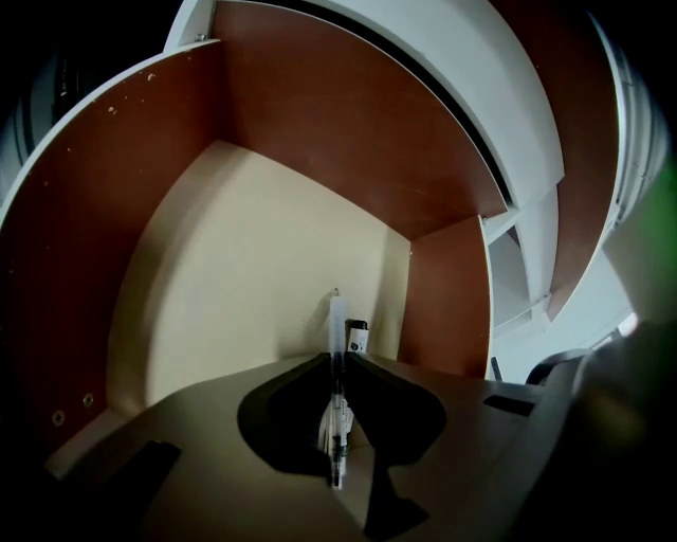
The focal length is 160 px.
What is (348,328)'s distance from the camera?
0.134 metres

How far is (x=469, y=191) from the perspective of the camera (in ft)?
0.336

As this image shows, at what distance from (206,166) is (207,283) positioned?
9.4 cm

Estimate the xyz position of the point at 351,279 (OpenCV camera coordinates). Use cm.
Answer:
(1.1, 0.7, 14.1)

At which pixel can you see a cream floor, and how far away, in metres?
(233, 275), 0.098 metres

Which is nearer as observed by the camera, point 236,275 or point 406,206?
point 236,275

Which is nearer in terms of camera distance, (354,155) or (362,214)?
(354,155)

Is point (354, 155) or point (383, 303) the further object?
point (383, 303)

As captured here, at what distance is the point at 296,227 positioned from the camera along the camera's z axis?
0.123m

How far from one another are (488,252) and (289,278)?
16.8 centimetres

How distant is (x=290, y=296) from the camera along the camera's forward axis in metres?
0.114

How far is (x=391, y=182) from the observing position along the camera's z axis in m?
0.121

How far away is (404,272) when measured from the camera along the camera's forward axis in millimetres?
176

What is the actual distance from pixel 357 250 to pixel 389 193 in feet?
0.199

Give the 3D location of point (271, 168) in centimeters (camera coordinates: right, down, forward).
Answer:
(-5.8, -8.9, 11.8)

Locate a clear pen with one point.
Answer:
(337, 328)

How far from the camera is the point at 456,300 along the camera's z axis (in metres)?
0.123

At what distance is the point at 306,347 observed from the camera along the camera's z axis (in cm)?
11.3

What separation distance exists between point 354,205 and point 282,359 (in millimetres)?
151
